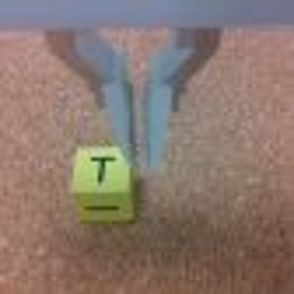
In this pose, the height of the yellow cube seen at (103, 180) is 4 centimetres.
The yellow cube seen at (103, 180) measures 4 centimetres across.
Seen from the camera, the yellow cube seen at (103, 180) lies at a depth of 22 centimetres.
